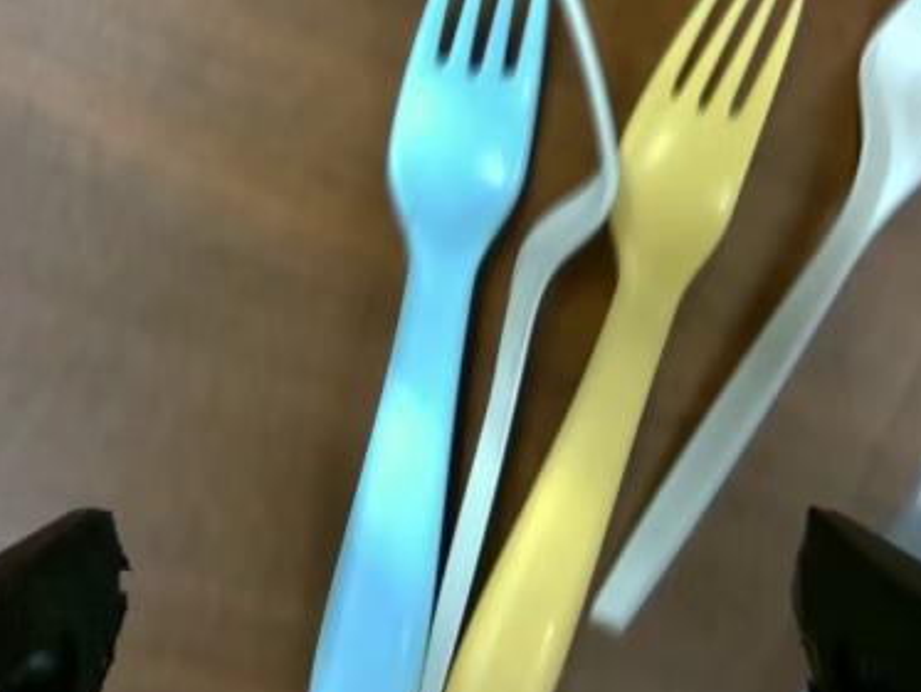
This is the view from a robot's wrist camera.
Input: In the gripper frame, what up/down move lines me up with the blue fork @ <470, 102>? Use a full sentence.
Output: For the arm to point straight at the blue fork @ <470, 102>, its up/down shift in the gripper's own frame is 3.5 centimetres up.
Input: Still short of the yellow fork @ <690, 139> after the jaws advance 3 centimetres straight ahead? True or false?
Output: True
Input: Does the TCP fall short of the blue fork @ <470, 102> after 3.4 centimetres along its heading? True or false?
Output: True
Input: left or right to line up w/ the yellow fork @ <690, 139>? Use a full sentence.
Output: With respect to the fingers, the yellow fork @ <690, 139> is located on the right.
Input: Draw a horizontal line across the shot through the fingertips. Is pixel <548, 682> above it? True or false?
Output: False.
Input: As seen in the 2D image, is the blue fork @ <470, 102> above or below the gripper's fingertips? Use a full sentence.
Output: In the 2D image, the blue fork @ <470, 102> is above the gripper's fingertips.
